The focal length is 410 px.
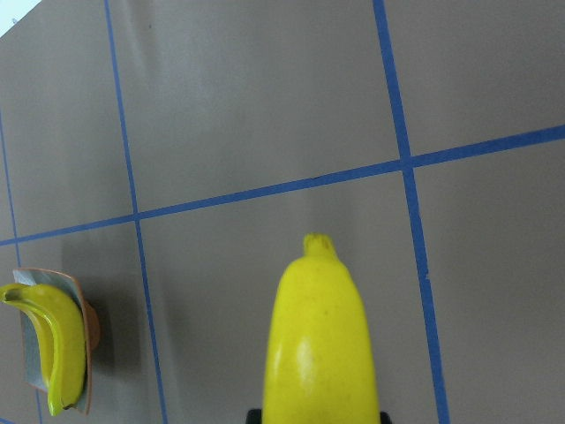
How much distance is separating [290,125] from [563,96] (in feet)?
0.796

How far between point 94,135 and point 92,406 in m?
0.464

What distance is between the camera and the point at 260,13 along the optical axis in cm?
44.7

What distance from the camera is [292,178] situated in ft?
1.445

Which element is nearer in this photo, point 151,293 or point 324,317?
point 324,317

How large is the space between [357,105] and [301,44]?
0.093 metres

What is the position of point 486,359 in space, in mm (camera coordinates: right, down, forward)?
(172, 126, 343)

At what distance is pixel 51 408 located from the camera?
0.599 metres

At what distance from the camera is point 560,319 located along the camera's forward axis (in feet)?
1.021

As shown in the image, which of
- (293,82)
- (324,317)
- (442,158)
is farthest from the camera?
(293,82)

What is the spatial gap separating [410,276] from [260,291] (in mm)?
178

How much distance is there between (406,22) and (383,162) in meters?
0.124

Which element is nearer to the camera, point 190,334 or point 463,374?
point 463,374

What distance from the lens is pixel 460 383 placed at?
14.03 inches

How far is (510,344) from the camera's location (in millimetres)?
332

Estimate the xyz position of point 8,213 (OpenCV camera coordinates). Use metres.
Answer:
(-0.569, 0.006, 0.841)

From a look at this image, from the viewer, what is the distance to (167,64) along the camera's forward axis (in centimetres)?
53.8

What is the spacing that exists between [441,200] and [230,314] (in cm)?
28.8

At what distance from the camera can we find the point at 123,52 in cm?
58.8

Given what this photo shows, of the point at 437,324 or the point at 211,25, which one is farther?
the point at 211,25

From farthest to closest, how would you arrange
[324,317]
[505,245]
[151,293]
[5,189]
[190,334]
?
[5,189] → [151,293] → [190,334] → [505,245] → [324,317]

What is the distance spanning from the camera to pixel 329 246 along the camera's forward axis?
0.177 m

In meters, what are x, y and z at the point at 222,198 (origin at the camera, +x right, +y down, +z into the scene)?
(-0.075, -0.015, 0.501)
